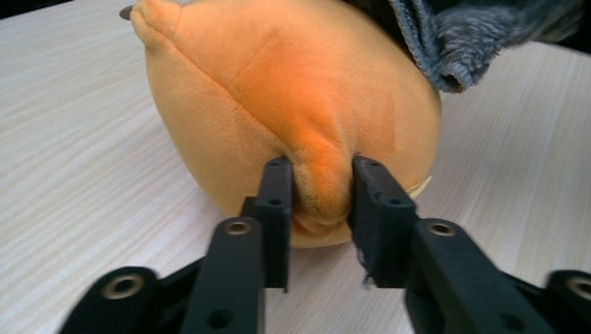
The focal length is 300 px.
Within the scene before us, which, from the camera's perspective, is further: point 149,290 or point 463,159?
point 463,159

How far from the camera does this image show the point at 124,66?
0.890ft

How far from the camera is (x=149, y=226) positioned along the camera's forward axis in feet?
0.548

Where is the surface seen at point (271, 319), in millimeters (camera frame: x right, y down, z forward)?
(-11, 70, 138)

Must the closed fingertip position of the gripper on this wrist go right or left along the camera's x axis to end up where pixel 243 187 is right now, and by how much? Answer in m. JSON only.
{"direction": "left", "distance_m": 0.028}

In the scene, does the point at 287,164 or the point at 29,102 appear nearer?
the point at 287,164

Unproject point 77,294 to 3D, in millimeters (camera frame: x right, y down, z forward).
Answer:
(-103, 60, 141)

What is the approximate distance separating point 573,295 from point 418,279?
2.6 centimetres

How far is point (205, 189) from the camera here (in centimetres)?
12.8

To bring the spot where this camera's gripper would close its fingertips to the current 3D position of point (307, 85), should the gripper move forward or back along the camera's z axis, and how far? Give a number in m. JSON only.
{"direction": "back", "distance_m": 0.018}

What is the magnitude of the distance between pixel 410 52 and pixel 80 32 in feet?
1.108

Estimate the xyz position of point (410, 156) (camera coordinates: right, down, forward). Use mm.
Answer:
(44, -4, 116)

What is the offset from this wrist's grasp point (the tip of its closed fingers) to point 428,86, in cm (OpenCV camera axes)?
(4.9, -4.3, 1.9)

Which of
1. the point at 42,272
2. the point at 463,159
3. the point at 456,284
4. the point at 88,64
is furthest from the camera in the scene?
the point at 88,64

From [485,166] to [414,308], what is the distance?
0.177 meters

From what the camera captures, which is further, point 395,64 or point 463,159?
point 463,159

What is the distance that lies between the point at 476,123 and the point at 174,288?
25.2 centimetres

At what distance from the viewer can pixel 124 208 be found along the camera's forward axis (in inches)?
6.84

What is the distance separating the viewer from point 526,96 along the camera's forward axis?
0.268 meters

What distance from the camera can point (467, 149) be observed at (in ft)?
0.718

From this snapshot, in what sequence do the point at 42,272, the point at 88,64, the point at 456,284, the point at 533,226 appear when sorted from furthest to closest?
the point at 88,64
the point at 533,226
the point at 42,272
the point at 456,284

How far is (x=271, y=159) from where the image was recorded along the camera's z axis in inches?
3.94

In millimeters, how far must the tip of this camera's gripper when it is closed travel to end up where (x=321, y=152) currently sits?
25

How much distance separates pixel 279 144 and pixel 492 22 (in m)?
0.108

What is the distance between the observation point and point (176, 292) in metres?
0.062

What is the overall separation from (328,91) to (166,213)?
0.125 m

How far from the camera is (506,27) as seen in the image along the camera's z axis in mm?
128
